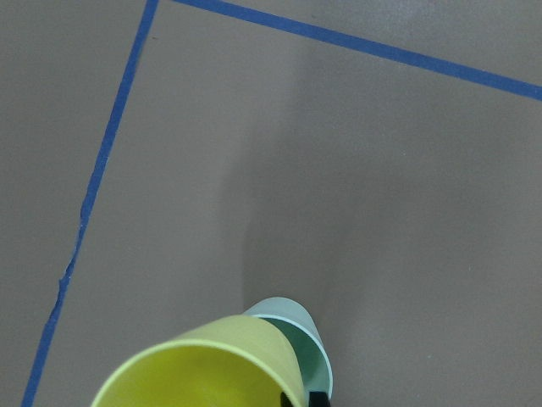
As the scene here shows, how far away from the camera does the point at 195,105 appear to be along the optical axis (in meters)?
0.32

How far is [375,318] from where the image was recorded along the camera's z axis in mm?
306

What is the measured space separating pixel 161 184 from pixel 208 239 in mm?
61

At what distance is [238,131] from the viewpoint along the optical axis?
0.32 m

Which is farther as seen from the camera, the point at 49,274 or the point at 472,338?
the point at 49,274

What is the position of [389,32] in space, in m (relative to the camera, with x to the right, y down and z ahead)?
(0.093, -0.132, 0.304)

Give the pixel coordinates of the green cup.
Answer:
(305, 348)

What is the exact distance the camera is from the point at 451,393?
0.984ft

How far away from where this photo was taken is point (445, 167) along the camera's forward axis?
0.984 ft

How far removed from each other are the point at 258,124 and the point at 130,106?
10.9cm

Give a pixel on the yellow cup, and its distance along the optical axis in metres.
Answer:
(203, 365), 0.203 metres

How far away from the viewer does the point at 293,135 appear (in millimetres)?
312

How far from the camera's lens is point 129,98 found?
32.7 centimetres

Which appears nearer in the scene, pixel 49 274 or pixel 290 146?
pixel 290 146

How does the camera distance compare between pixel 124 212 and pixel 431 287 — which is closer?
pixel 431 287

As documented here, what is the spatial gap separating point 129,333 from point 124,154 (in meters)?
0.15

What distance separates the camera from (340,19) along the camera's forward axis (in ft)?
1.01

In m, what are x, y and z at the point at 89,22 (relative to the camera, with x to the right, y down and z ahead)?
(-0.154, -0.152, 0.331)

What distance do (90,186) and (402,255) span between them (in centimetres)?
26.3
